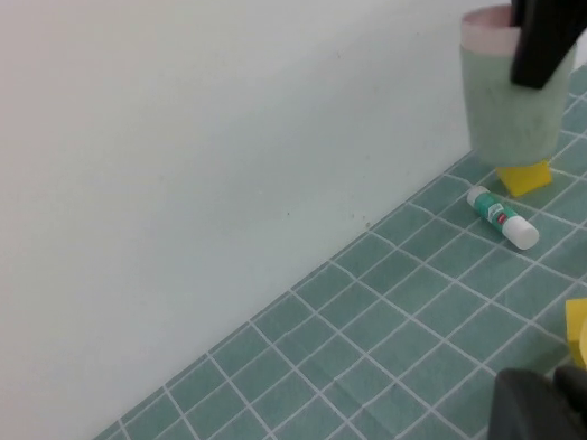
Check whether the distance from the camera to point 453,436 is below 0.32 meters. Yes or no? No
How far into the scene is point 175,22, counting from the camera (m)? 0.532 meters
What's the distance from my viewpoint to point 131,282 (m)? 0.592 meters
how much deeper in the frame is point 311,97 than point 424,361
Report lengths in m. 0.090 meters
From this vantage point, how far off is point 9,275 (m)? 0.538 meters
